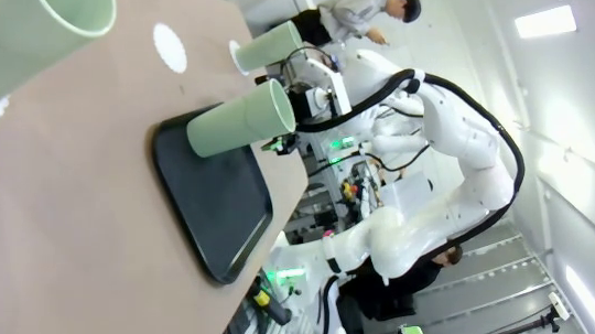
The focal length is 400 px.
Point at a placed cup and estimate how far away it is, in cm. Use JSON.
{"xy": [257, 116], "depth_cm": 56.9}
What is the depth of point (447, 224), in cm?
90.6
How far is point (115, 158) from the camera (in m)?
0.46
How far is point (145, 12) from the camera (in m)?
0.61
